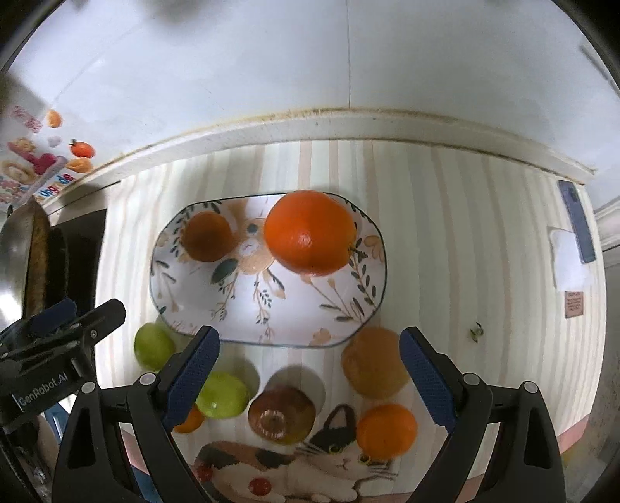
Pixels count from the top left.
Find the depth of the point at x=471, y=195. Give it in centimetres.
24.8 cm.
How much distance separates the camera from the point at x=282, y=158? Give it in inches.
11.4 in.
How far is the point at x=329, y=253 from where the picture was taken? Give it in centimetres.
19.0 cm.
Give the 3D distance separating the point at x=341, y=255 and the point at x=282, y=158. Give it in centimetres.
17.3 cm.
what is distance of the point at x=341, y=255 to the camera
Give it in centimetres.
19.5 cm.
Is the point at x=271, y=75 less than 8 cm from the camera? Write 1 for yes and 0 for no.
0
